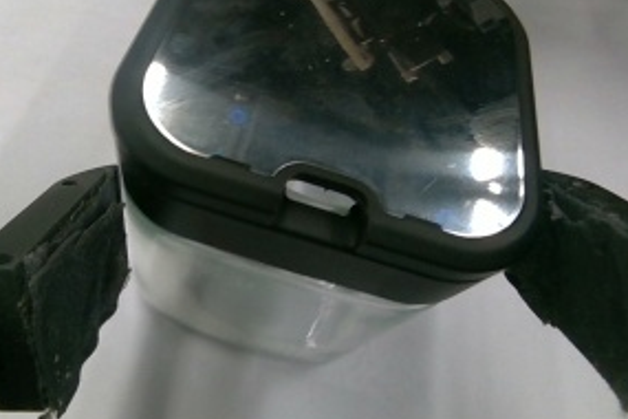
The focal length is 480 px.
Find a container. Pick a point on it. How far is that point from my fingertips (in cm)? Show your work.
Where the fingertips would meet: pixel (309, 217), depth ≈ 11.4 cm
Container: pixel (322, 106), depth ≈ 8.0 cm
Ahead = object depth - fingertip depth = 8.0 - 11.4 = -3.4 cm
Right of the fingertips ≈ -0.1 cm
Down from the fingertips ≈ -2.1 cm
Distance = sqrt(ahead^2 + right^2 + down^2) = sqrt((-3.4)^2 + (-0.1)^2 + (-2.1)^2) = 4.0 cm
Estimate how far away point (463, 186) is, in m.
0.077
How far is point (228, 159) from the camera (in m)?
0.072
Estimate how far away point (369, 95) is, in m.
0.083
